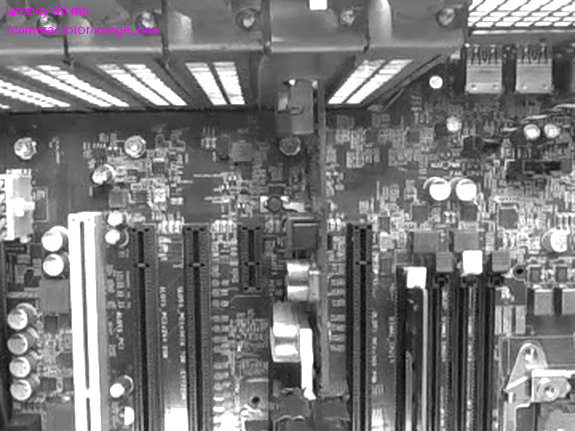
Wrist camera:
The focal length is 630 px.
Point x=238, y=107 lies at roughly 9.2in from the camera.
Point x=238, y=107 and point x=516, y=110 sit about 4.2in from each other.
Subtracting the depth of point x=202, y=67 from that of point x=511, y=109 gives 3.5in.
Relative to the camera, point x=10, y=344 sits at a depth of 9.1in.
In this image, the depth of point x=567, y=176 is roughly 9.6in.
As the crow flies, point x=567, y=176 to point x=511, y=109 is 1.3in.
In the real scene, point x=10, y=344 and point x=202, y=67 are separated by 5.6in, point to point.
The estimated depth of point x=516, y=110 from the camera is 9.5in.
